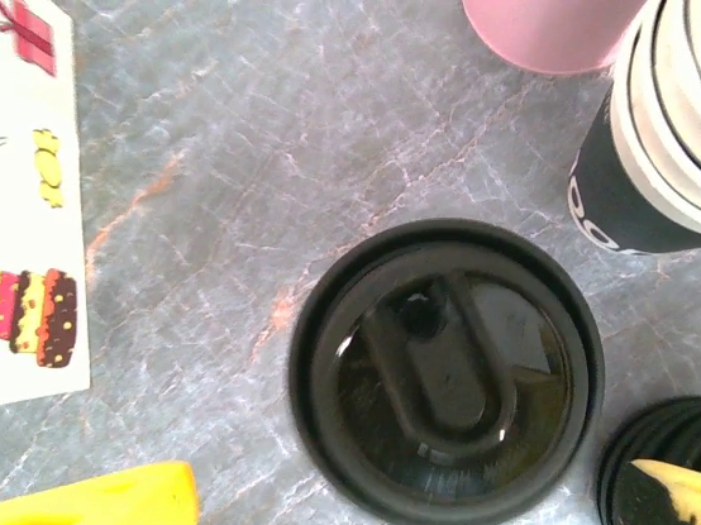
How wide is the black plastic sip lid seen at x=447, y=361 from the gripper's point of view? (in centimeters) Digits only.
8.2
